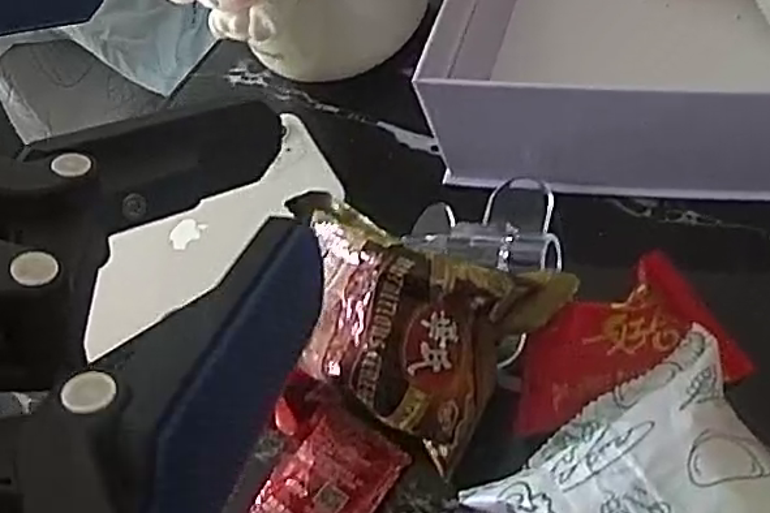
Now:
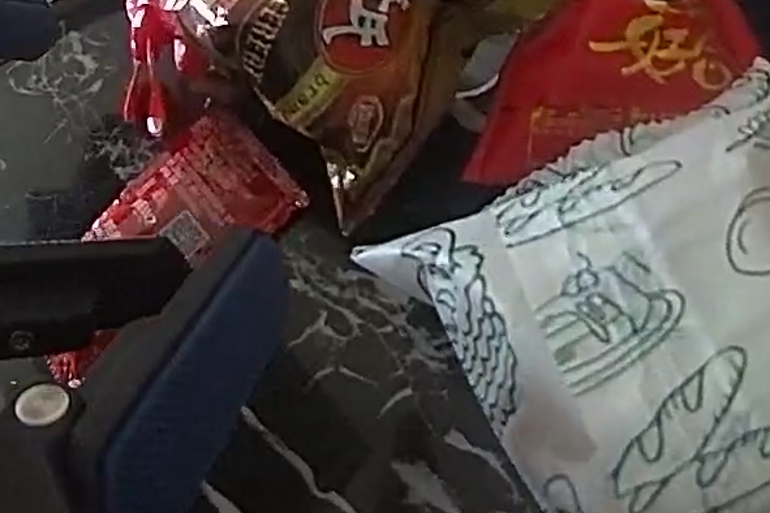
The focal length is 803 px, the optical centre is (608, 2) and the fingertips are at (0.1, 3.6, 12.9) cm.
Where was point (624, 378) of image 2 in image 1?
out of view
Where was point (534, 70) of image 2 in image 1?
[548, 357]
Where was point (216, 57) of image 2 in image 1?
[330, 386]
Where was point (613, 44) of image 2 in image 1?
[596, 337]
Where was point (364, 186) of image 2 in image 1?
[453, 451]
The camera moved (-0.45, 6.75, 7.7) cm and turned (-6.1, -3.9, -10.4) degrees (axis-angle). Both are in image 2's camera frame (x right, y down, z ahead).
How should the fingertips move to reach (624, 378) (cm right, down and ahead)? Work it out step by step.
Match in image 1: out of view, so can't triangulate
Depth by eye ≈ 9.9 cm
Right of the camera ≈ 0.2 cm
Down from the camera ≈ 5.0 cm
Offset = (right, down, depth) - fingertips = (0.2, 5.0, 9.9) - (0.1, 3.6, 12.9) = (0.1, 1.4, -3.0) cm
Between the fingers? maybe
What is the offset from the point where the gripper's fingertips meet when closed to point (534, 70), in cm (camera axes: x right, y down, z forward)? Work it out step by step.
Match in image 1: (548, 357)
Lens distortion: too large to triangulate
Depth by eye ≈ 16.6 cm
Right of the camera = (x - centre x) · depth / focal length = (534 - 608) · 16.6 / 803 = -1.5 cm
Down from the camera = (y - centre y) · depth / focal length = (70 - 2) · 16.6 / 803 = 1.4 cm
Offset = (right, down, depth) - fingertips = (-1.5, 1.4, 16.6) - (0.1, 3.6, 12.9) = (-1.6, -2.2, 3.7) cm
Between the fingers? no
